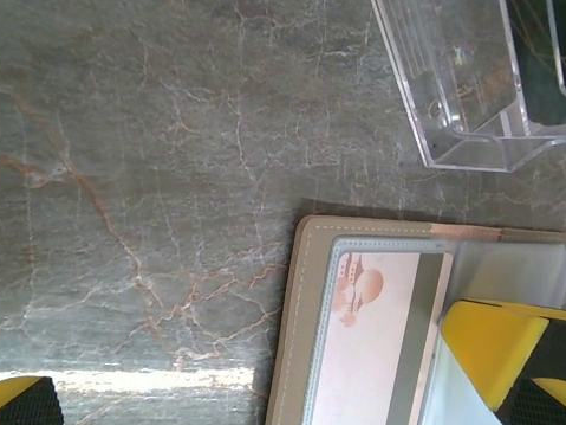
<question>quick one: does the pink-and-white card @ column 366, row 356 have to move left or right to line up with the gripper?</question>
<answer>left</answer>
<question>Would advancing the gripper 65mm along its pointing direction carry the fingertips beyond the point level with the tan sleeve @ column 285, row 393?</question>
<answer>yes</answer>
